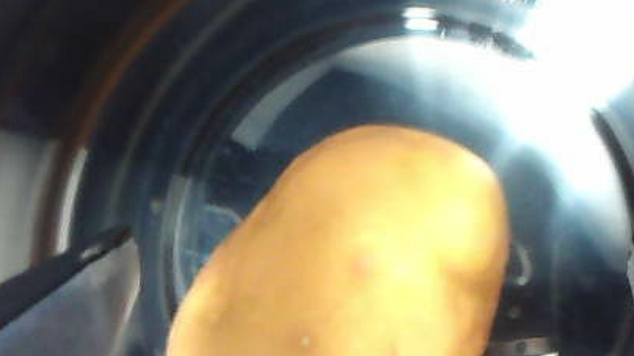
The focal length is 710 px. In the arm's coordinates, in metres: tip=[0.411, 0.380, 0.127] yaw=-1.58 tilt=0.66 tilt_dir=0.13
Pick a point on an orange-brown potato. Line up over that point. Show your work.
Orange-brown potato: at (358, 265)
Where the gripper would land: (385, 243)
Error right in the picture ≈ -0.004 m
Error up in the picture ≈ -0.004 m
Picture right, in the arm's axes = (cos(yaw), sin(yaw)) = (cos(-1.58), sin(-1.58)) = (-0.009, -1.000)
Picture up, in the arm's axes = (-sin(yaw), cos(yaw)) = (1.000, -0.009)
Move = error right × picture right + error up × picture up = -0.004 × (-0.009, -1.000) + (-0.004) × (1.000, -0.009) = (-0.004, 0.004) m
Goal = tip + move = (0.411, 0.380) + (-0.004, 0.004) = (0.407, 0.384) m
Distance to move = √((-0.004)² + 0.004²) = 0.006 m
Lined up before the move (within 0.02 m)? 0.006 < 0.02, so yes
